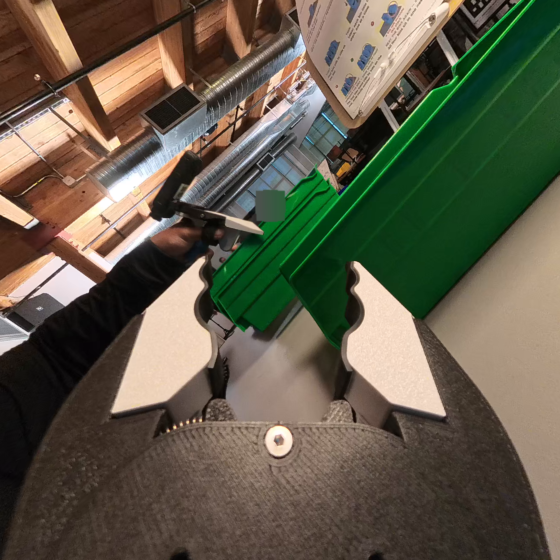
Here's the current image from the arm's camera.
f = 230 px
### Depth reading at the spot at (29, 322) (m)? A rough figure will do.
The camera is 3.4 meters from the spot at (29, 322).

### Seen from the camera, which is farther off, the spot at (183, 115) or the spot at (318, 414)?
the spot at (183, 115)

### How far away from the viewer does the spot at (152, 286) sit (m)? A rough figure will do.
About 0.4 meters from the camera.

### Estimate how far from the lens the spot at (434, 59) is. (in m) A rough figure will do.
Roughly 4.4 meters.

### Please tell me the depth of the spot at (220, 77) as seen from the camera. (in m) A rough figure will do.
I'd estimate 3.0 meters.

